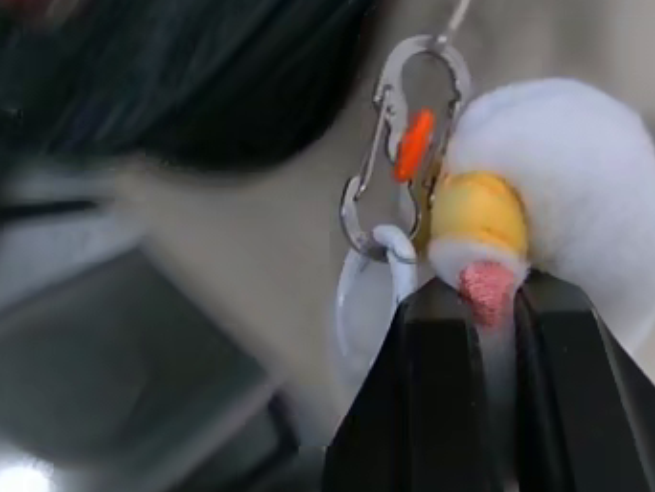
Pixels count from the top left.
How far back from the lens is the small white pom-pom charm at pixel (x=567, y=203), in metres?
Depth: 0.09 m.

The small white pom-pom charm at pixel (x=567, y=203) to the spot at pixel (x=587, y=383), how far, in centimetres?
3 cm or so.

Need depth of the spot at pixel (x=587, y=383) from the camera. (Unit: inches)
The spot at pixel (x=587, y=383) sits about 3 in away.

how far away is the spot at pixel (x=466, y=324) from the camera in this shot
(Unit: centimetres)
Depth: 8 cm.

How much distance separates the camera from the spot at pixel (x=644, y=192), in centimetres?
About 9 cm from the camera.

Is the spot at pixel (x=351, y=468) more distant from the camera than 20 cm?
No

